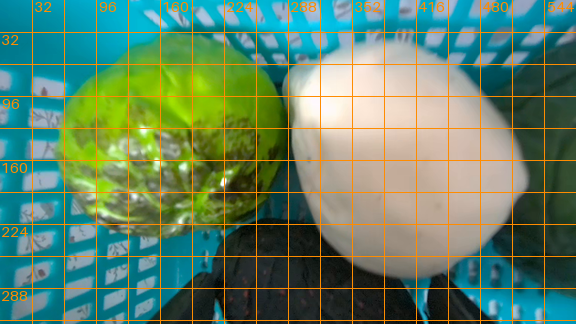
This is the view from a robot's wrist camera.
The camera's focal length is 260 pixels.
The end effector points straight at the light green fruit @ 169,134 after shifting 1.8 inches left and 2.2 inches up.
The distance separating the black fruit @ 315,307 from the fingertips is 0.7 inches.
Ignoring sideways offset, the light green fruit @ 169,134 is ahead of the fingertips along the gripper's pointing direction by 0.3 inches.
